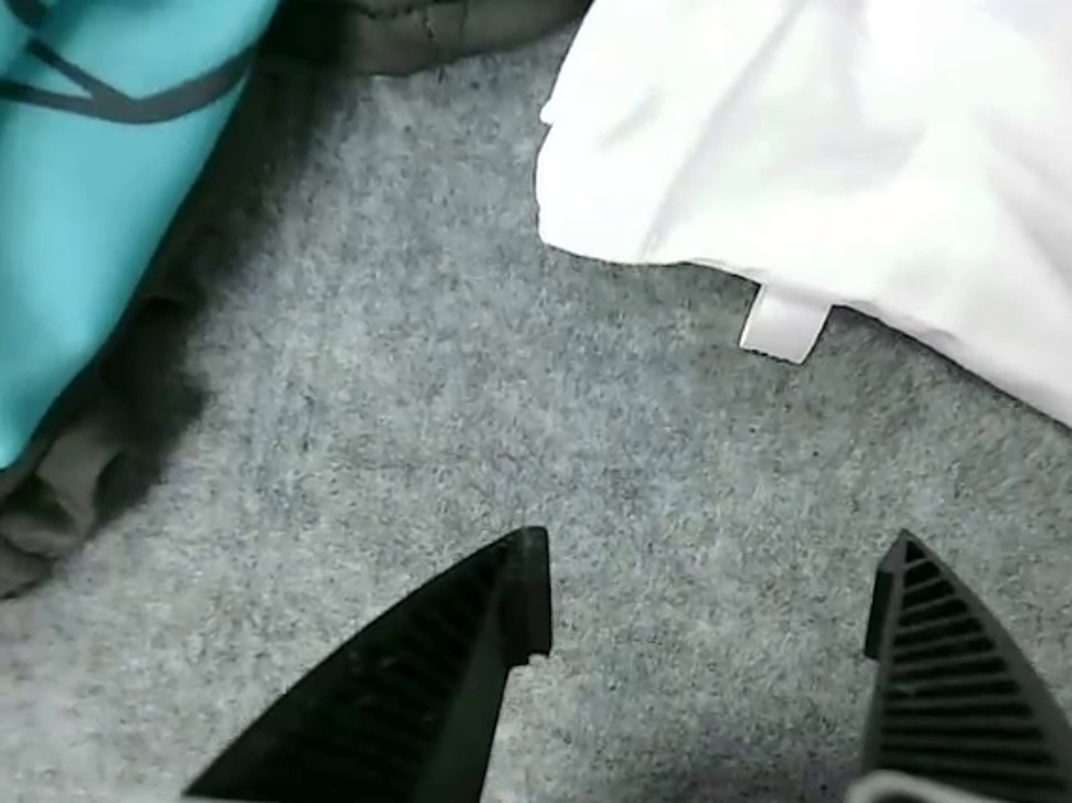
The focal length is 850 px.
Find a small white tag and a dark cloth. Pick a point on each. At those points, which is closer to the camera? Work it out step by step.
Small white tag: at (781, 322), depth ~ 17.9 cm
Dark cloth: at (435, 10), depth ~ 14.7 cm
Compare the depths: 14.7 < 17.9
Closer: dark cloth
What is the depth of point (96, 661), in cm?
20.8
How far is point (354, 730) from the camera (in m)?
0.09
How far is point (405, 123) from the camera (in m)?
0.17
